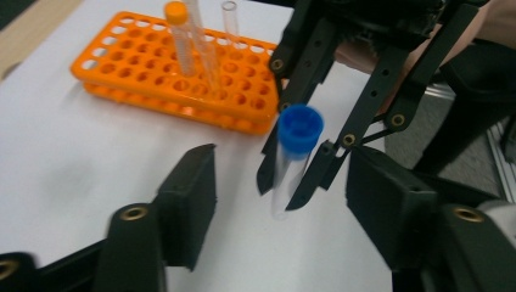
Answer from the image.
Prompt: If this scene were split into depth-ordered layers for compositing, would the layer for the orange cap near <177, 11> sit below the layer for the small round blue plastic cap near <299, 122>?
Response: Yes.

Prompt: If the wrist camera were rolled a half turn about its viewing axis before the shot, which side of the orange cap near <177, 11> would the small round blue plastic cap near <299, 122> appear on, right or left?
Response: Left.

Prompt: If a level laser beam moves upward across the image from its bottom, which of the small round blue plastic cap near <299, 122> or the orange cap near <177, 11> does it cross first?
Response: The small round blue plastic cap.

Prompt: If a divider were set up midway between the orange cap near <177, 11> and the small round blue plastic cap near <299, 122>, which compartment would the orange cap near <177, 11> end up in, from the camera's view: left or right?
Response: Left.

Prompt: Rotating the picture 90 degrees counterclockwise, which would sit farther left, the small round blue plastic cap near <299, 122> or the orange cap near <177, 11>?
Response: The orange cap.

